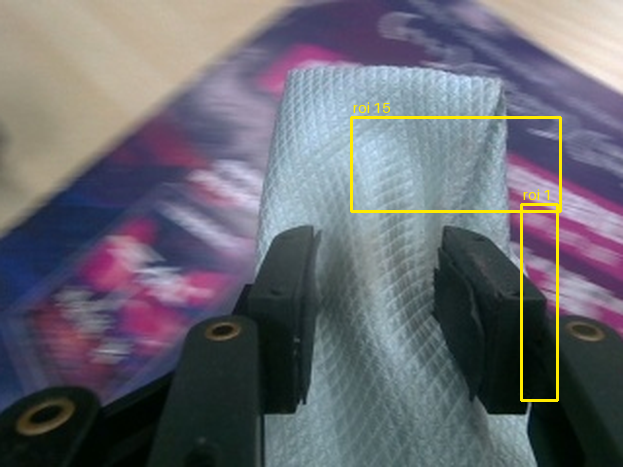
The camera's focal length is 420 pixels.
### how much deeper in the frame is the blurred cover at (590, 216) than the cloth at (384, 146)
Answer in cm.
2.1

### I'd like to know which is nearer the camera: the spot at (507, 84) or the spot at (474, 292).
spot at (474, 292)

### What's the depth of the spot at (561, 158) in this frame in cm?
13.1

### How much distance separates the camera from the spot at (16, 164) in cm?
15.1

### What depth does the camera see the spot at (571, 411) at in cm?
5.3

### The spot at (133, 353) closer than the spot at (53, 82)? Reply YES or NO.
YES

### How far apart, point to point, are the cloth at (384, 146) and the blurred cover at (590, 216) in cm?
7.2

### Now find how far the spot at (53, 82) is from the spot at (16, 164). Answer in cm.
3.8

